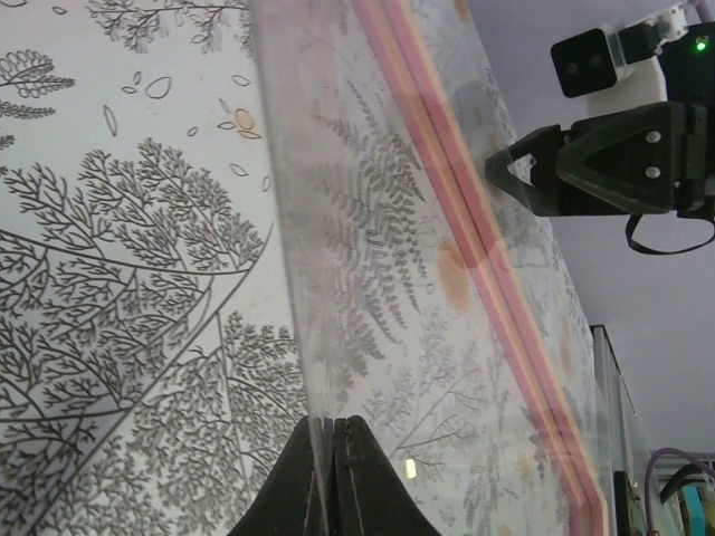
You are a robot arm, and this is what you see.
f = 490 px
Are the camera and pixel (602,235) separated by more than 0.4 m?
Yes.
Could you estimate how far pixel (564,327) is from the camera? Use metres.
Approx. 0.492 m.
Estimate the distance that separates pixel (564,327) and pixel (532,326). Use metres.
Approx. 0.193 m.
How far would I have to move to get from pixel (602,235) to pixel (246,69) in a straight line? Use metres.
Approx. 0.564 m.
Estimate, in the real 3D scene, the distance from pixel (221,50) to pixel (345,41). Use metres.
Approx. 0.092 m.
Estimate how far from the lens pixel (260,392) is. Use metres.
Approx. 0.134 m.
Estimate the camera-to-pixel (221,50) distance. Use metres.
Approx. 0.151 m.
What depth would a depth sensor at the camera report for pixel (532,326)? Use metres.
Approx. 0.323 m.
